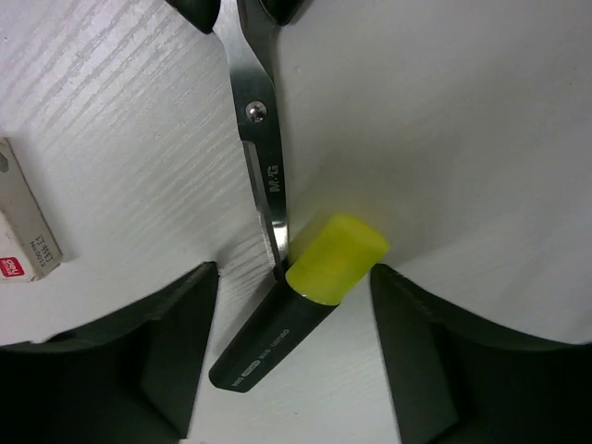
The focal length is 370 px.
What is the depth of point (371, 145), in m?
0.127
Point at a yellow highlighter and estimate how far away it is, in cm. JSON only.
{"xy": [348, 247], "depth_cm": 13.1}
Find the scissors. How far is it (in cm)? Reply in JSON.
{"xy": [245, 25], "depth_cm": 10.6}
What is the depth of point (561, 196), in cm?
13.4
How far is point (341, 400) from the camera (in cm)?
19.4
